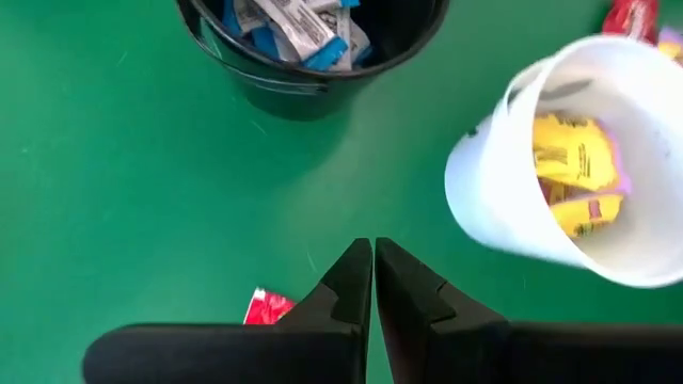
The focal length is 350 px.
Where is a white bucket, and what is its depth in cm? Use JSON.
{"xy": [608, 79], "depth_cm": 23.2}
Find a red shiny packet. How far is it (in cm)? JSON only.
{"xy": [271, 305], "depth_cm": 24.8}
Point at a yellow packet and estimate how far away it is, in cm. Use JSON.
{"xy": [574, 150], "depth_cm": 22.5}
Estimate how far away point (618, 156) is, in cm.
22.9
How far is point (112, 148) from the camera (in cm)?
24.0
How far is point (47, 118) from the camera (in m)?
0.233
